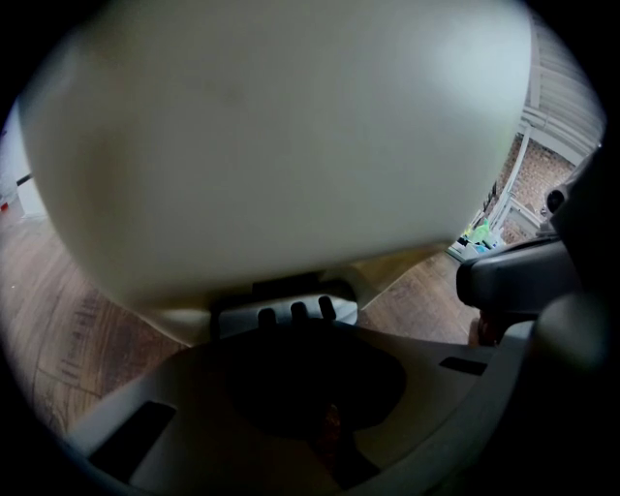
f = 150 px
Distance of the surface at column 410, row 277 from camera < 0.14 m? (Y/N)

N

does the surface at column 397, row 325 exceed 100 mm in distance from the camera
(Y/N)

Y

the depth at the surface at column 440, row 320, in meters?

Its depth is about 0.210 m.

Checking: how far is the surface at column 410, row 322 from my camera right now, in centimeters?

Close to 19.5 cm.

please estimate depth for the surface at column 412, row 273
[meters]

It's about 0.314 m away.

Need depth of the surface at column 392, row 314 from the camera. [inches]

Roughly 8.0 in from the viewpoint.

